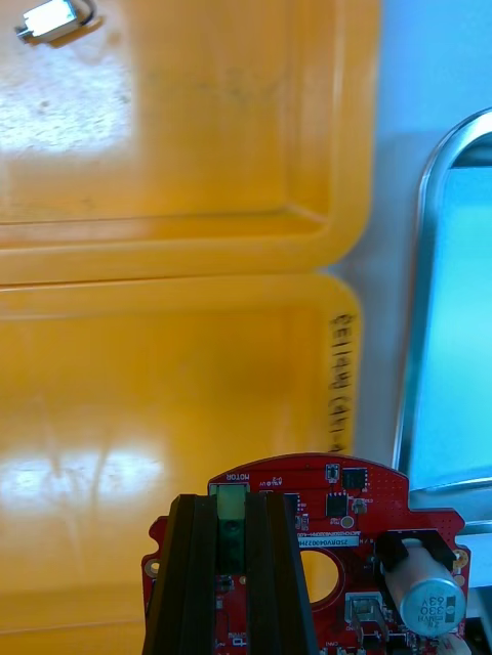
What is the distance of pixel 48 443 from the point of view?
0.844ft

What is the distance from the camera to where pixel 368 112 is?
0.148 metres

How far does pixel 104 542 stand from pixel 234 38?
12.77 inches

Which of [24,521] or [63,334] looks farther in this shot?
[24,521]

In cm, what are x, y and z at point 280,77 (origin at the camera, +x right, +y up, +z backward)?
(2.2, 12.1, -20.1)

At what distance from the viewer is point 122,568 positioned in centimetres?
29.3

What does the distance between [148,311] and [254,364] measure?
10.0 centimetres

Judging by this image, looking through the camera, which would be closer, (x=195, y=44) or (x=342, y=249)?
(x=342, y=249)

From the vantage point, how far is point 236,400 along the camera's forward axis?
25.6cm

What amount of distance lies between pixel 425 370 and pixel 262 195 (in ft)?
0.494

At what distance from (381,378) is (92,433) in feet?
0.619

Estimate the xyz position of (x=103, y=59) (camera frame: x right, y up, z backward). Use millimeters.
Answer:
(-65, 125, -193)

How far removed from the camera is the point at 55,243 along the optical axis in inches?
6.45

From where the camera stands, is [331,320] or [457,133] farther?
[457,133]

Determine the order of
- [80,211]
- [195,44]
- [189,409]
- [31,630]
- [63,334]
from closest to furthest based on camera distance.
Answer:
[195,44]
[80,211]
[63,334]
[189,409]
[31,630]

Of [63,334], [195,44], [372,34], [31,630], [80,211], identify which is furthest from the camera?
[31,630]

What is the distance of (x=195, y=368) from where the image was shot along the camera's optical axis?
247 millimetres

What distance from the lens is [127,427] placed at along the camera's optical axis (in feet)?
0.843

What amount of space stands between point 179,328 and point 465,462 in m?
0.221

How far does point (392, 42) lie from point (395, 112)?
3.2 centimetres

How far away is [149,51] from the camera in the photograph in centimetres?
19.4

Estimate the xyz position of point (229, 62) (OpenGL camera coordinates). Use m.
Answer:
(-0.004, 0.126, -0.197)

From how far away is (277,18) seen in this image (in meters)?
0.193
